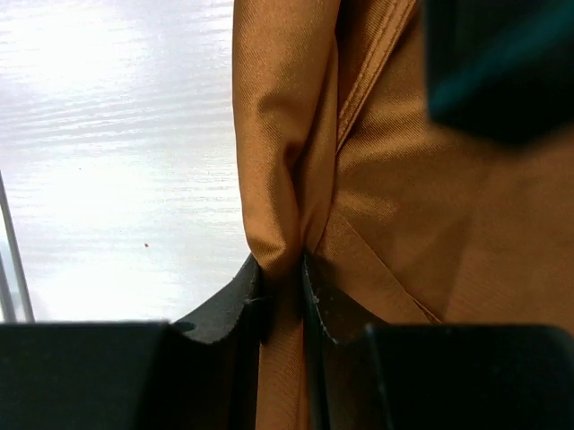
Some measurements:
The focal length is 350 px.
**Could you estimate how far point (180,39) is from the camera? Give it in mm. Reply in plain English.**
About 146 mm.

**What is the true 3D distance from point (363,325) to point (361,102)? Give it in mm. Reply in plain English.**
Roughly 86 mm.

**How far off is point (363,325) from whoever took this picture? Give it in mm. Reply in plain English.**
About 80 mm.

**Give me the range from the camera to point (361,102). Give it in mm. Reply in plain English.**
I'd say 132 mm.

